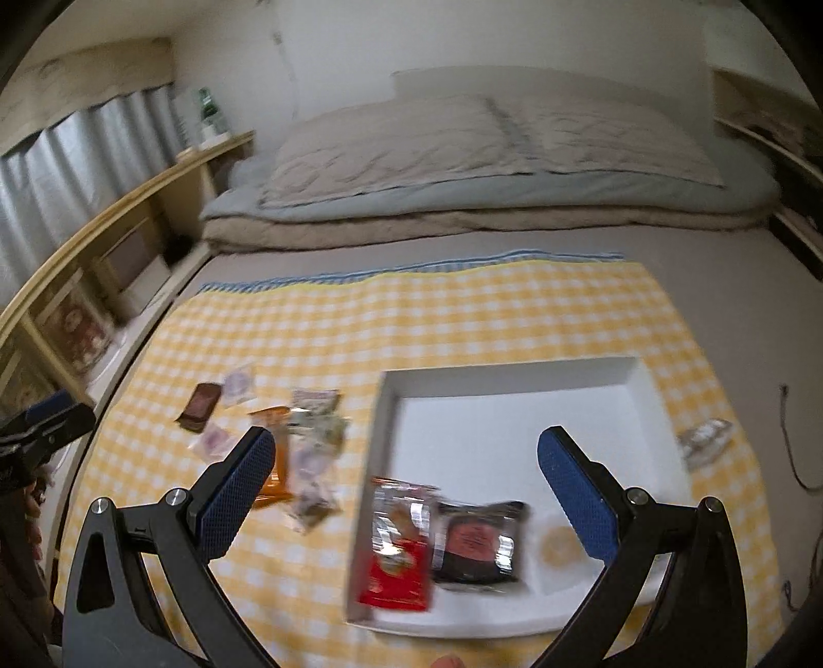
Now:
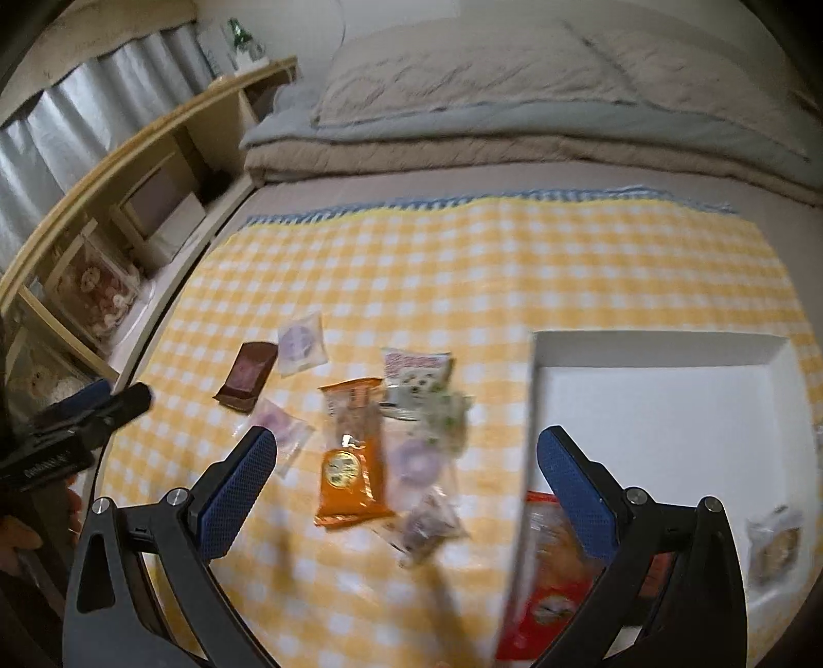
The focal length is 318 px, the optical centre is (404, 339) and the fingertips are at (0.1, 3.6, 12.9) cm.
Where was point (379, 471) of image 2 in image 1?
[284, 468]
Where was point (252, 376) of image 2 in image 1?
[203, 406]
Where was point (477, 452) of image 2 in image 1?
[350, 456]
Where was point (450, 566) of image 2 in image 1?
[329, 532]
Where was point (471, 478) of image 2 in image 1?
[346, 473]
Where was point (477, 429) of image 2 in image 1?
[352, 440]
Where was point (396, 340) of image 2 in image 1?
[304, 383]
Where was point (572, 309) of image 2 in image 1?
[432, 356]
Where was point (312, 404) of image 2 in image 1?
[244, 425]
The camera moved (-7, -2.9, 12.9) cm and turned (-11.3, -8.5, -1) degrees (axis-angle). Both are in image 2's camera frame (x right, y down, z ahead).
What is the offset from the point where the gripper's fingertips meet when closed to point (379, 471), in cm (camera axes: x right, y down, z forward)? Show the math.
Match in image 1: (284, 468)
Lens distortion: too large to triangulate
Depth ≈ 23.9 cm
Right of the camera ≈ -2.0 cm
Down from the camera ≈ 10.7 cm
From the fingertips = (right, down, depth) − fingertips = (-2.0, 10.7, 23.9) − (0.1, 3.6, 12.9) = (-2.1, 7.1, 11.0) cm
Between the fingers? no
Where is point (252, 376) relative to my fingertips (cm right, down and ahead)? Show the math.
Match in image 1: (203, 406)
Lens distortion: too large to triangulate
Depth ≈ 32.8 cm
Right of the camera ≈ -17.2 cm
Down from the camera ≈ 4.3 cm
From the fingertips = (right, down, depth) − fingertips = (-17.2, 4.3, 32.8) − (0.1, 3.6, 12.9) = (-17.3, 0.7, 19.9) cm
Between the fingers? no
